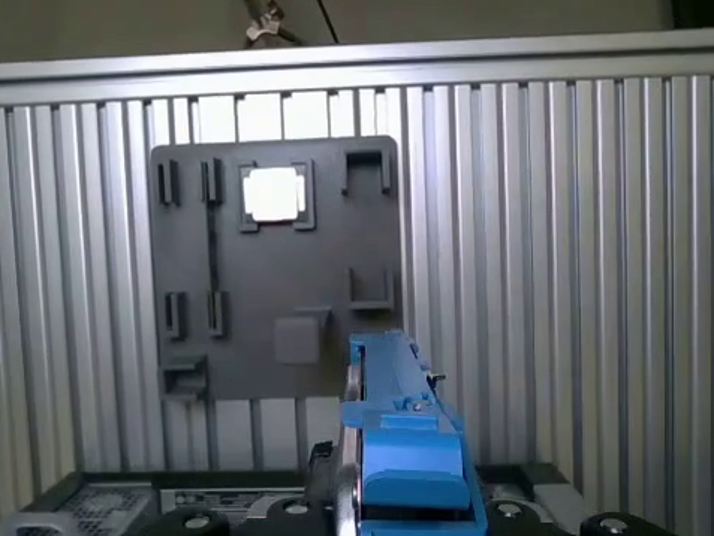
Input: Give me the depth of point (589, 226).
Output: It's about 0.515 meters away.
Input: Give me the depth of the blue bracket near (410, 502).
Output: It's about 0.109 meters away.
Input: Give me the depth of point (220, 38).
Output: It's about 1.347 meters away.
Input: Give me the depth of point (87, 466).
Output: It's about 0.506 meters away.
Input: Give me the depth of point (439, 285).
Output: It's about 0.513 meters away.
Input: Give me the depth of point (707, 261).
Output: It's about 0.513 meters away.
